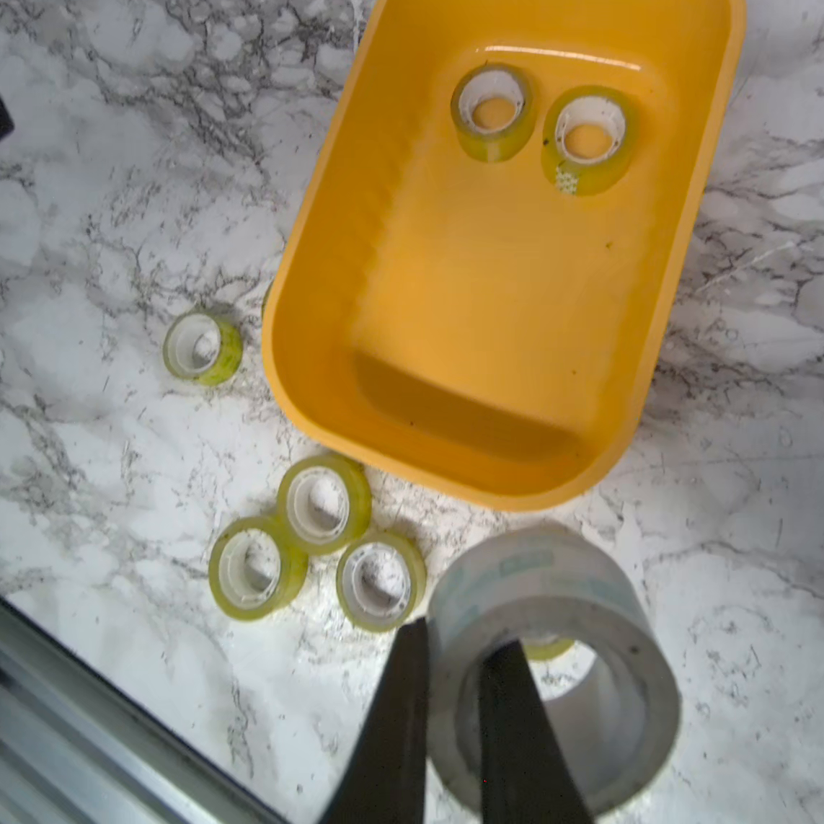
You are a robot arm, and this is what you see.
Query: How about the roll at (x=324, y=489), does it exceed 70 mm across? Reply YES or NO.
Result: NO
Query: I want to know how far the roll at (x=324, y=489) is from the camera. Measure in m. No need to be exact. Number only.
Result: 0.27
